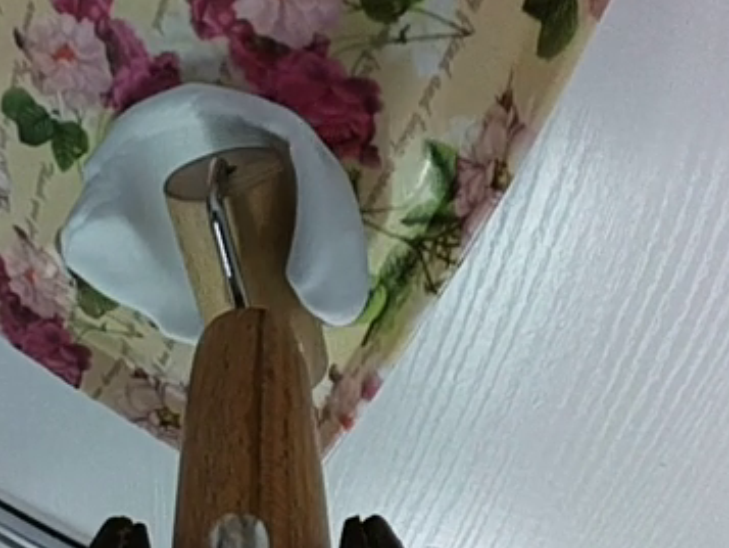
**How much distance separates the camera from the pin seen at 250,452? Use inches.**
Approximately 4.0 inches.

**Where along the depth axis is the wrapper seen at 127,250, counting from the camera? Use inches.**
That's 6.4 inches.

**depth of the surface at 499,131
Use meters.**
Somewhere near 0.177 meters.

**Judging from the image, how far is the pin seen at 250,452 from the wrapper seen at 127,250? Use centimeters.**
approx 7.8 centimeters

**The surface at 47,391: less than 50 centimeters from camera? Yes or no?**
Yes.

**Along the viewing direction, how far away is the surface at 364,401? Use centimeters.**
23.0 centimeters, roughly.

